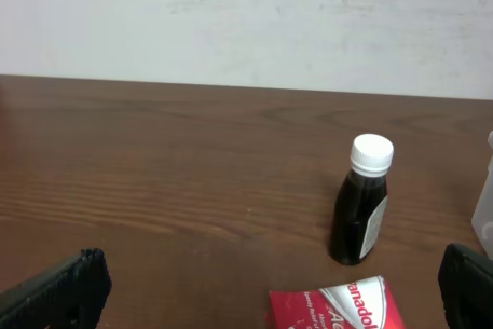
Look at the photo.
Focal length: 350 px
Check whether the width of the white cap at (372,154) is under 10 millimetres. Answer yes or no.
No

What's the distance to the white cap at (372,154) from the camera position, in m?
0.253 metres

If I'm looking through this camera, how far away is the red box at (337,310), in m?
0.228 metres

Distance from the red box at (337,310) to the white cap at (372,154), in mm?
108 millimetres

